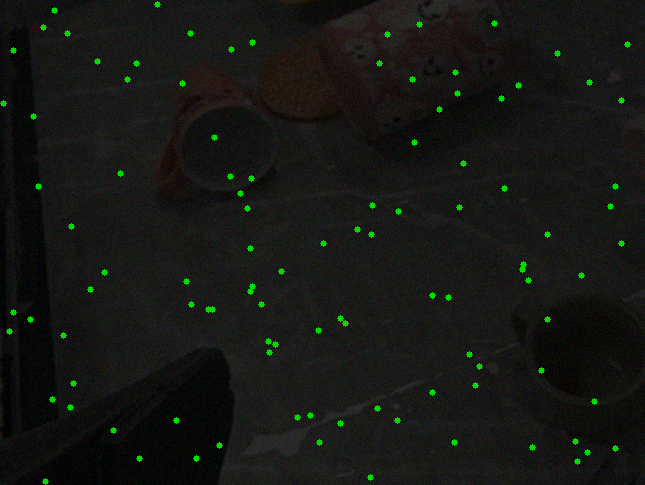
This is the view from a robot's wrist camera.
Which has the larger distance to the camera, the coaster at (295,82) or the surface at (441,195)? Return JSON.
{"value": "coaster at (295,82)"}
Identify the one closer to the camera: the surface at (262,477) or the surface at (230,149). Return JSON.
{"value": "surface at (262,477)"}
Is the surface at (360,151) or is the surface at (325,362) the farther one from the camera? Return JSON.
{"value": "surface at (360,151)"}
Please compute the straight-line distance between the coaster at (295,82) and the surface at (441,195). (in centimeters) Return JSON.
{"value_cm": 17.1}
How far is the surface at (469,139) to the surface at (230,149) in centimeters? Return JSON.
{"value_cm": 16.9}
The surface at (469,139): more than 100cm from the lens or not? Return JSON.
{"value": false}
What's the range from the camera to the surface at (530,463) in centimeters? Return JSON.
{"value_cm": 41.6}
